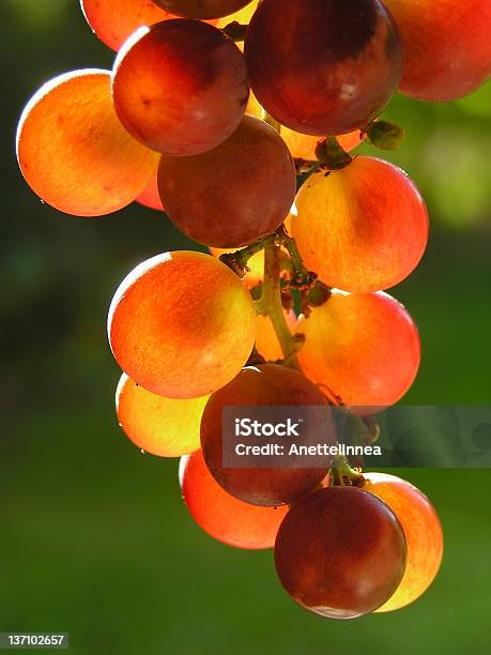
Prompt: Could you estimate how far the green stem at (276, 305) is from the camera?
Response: The depth is 20cm.

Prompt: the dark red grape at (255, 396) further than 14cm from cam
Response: yes

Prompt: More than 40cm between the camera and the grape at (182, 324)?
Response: no

